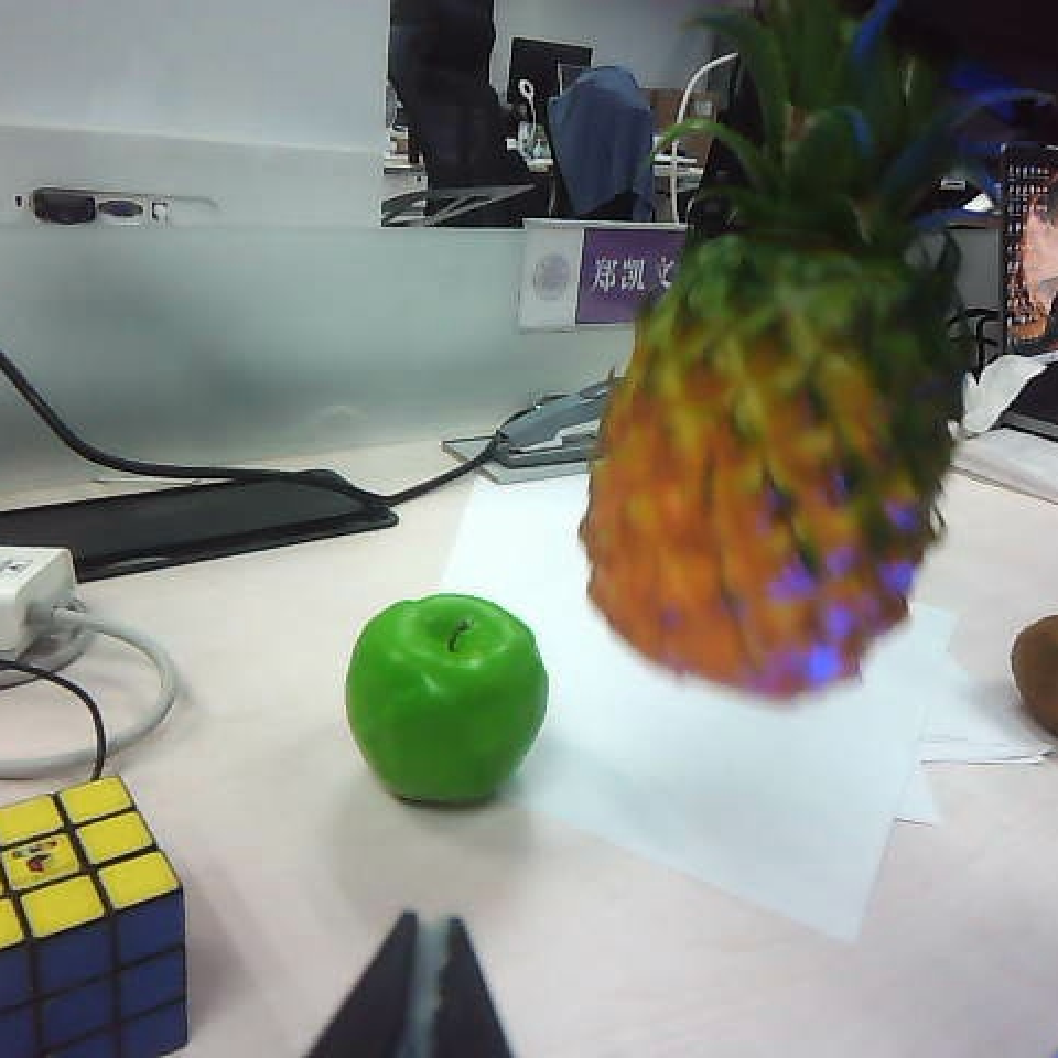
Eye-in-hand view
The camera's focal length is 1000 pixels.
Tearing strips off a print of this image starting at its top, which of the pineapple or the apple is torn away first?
the pineapple
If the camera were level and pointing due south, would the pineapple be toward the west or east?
west
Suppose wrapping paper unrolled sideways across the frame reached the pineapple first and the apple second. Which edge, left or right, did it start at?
right
